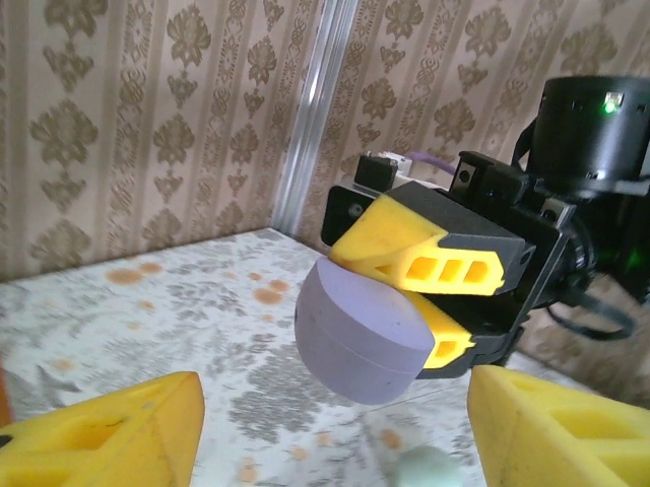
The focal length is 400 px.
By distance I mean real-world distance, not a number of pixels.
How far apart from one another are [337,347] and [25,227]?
46.3 centimetres

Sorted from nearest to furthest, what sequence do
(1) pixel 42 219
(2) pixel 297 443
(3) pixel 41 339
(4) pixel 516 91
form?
(2) pixel 297 443 < (3) pixel 41 339 < (1) pixel 42 219 < (4) pixel 516 91

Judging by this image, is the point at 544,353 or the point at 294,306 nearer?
the point at 294,306

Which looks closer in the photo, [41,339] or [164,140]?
[41,339]

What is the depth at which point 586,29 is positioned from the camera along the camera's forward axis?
1.756ft

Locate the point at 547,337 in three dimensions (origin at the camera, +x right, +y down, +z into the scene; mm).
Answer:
(347, 148, 621)

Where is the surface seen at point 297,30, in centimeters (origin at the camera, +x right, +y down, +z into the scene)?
(-5.2, -35.5, 65.5)

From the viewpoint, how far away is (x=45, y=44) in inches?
14.85

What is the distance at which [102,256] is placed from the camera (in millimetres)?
520

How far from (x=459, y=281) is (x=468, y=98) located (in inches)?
22.22

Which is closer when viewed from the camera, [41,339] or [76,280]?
[41,339]

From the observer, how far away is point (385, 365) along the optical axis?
107mm

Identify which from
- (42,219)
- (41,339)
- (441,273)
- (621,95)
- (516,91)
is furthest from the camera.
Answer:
(516,91)

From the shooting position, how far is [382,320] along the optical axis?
11.2 centimetres

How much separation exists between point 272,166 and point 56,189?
0.379 meters

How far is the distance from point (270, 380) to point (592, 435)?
0.356m

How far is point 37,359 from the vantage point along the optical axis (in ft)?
1.107

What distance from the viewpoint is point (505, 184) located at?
0.172 metres

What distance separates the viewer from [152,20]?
45.3 centimetres

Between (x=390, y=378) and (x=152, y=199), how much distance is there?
526 mm

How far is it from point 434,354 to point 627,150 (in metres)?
0.153

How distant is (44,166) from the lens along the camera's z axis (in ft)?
1.374

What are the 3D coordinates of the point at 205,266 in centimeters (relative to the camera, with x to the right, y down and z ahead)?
(-17.9, 3.2, 57.5)
